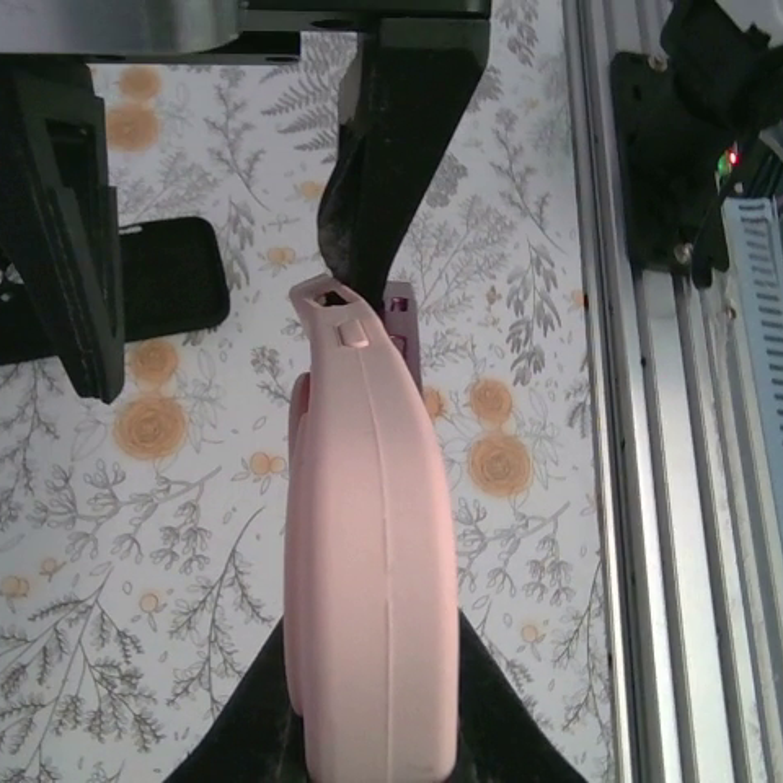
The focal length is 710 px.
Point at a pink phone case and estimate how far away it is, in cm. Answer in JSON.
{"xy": [371, 640], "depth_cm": 5.9}
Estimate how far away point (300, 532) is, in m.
0.063
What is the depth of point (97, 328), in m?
0.145
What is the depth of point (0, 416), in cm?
38.8
